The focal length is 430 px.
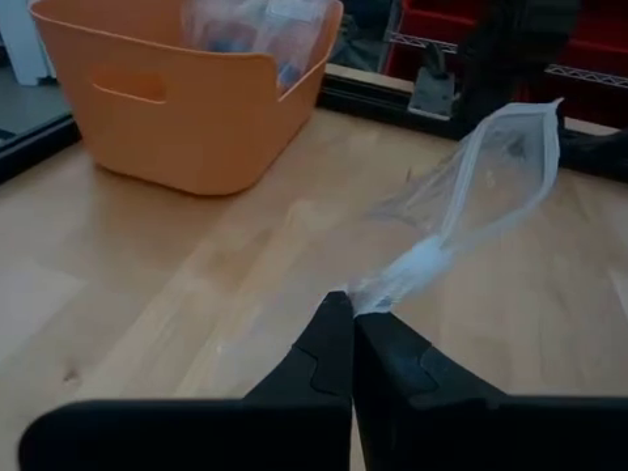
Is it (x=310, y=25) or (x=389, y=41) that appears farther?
(x=389, y=41)

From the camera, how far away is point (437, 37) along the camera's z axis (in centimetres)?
166.3

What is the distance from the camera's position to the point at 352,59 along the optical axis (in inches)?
117.96

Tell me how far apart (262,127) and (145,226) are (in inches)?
4.48

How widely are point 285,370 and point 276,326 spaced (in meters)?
0.192

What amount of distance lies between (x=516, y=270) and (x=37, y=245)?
345 millimetres

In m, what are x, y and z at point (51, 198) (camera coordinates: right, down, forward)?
(-0.201, -0.029, 0.320)

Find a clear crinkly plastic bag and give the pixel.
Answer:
(478,185)

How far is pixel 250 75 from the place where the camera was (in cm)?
27.6

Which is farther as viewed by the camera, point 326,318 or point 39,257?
point 39,257

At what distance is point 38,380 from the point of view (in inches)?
8.17

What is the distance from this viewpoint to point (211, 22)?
0.465m

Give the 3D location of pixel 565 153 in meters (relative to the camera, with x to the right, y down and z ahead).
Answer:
(0.286, -0.093, 0.480)

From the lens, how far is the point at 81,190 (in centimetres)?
33.3

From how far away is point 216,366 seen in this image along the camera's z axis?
227mm

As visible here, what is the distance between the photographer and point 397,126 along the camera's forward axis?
51.2 cm

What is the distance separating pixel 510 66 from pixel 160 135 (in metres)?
0.367
